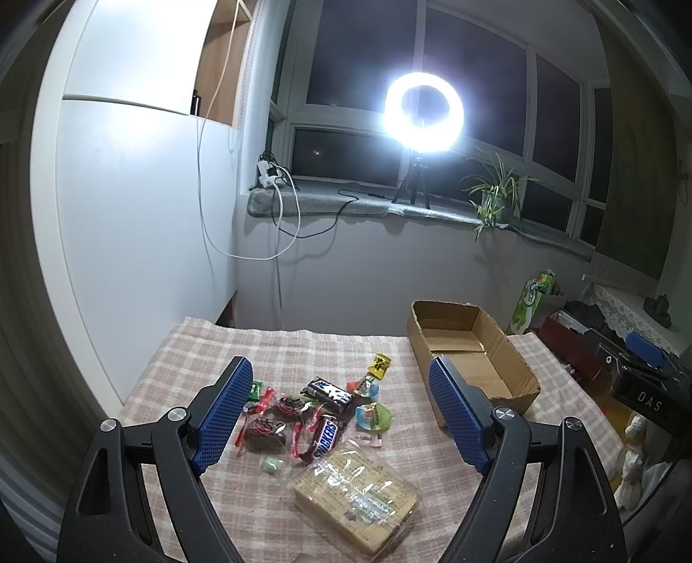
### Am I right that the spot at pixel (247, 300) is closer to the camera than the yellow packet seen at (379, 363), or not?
no

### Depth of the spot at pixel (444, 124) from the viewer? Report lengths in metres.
0.703 m

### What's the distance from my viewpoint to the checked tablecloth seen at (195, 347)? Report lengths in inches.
15.1 in

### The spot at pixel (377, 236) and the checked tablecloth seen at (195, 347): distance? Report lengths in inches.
23.6 in

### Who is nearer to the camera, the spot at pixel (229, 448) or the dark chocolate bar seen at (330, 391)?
the spot at pixel (229, 448)

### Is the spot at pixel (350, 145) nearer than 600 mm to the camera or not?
no

